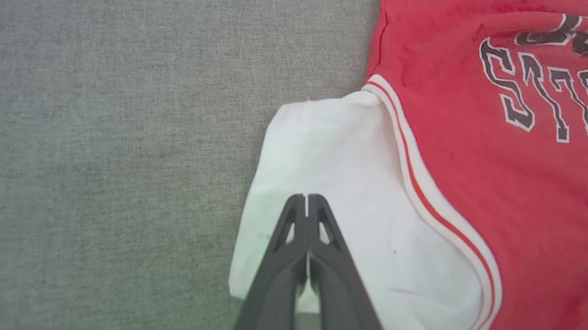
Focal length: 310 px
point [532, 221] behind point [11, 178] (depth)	2.8 centimeters.
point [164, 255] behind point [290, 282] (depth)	5.4 centimeters.
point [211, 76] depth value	15.0 centimeters.
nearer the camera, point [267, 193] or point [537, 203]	Point [267, 193].
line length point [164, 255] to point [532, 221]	17.3 centimeters.
